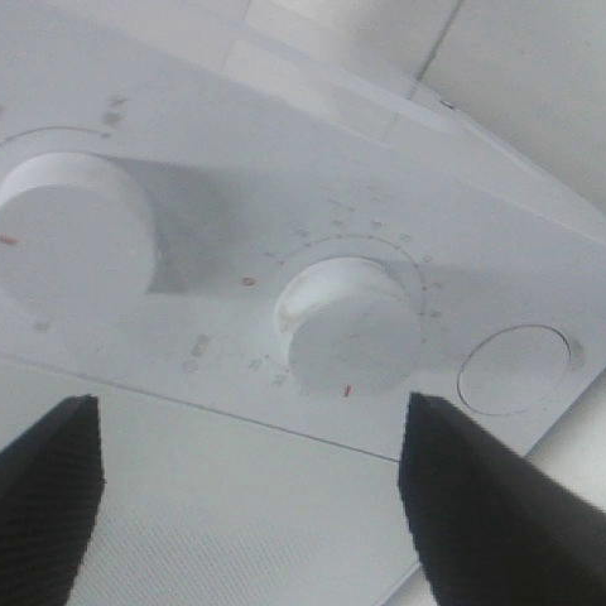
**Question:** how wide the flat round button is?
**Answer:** 34 millimetres

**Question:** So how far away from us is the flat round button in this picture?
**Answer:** 189 millimetres

